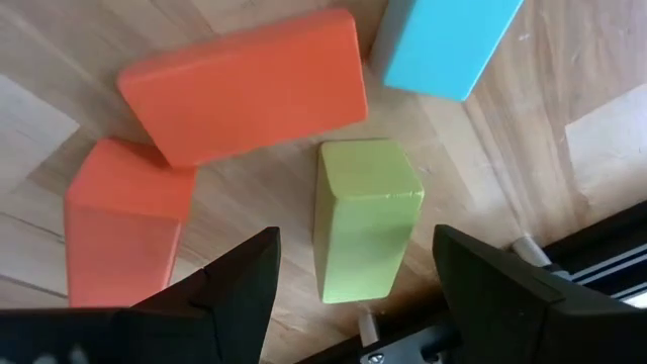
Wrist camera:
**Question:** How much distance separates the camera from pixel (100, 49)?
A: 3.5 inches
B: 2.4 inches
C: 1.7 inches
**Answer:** A: 3.5 inches

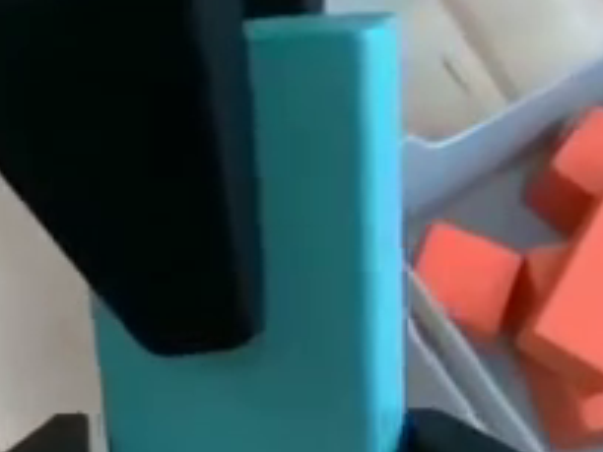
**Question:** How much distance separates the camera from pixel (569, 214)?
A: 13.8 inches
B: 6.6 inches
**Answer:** A: 13.8 inches

